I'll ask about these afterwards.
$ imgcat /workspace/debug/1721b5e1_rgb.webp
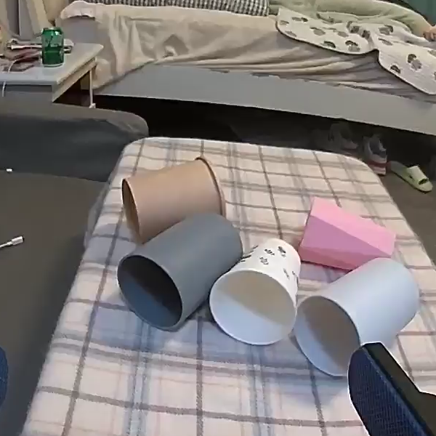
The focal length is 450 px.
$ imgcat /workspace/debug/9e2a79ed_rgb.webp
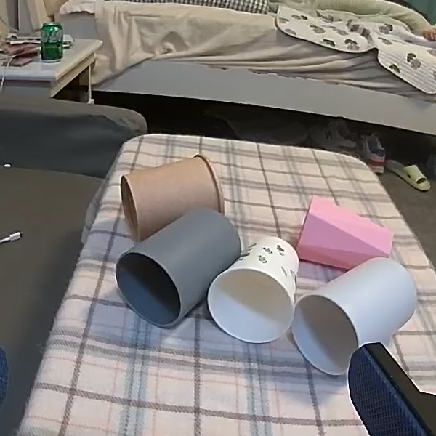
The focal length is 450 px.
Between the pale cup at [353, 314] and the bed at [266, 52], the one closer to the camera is the pale cup.
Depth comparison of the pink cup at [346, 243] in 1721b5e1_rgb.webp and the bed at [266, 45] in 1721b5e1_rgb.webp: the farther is the bed.
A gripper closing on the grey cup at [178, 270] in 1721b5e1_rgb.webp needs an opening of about 64 mm.
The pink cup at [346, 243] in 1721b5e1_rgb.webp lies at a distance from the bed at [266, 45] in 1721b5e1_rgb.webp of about 1346 mm.
